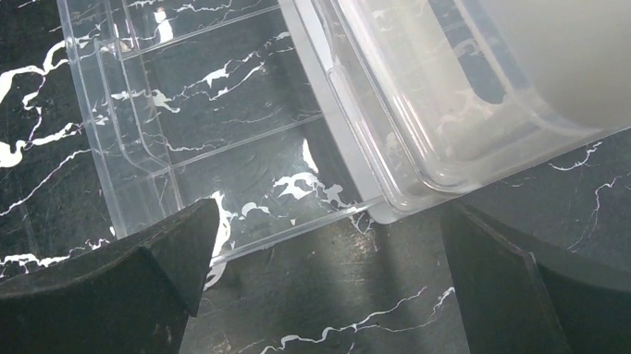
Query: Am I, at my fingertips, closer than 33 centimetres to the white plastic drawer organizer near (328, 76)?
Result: yes
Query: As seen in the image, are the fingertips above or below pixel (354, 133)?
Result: below
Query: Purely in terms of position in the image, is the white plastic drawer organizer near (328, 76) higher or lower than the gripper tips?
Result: higher
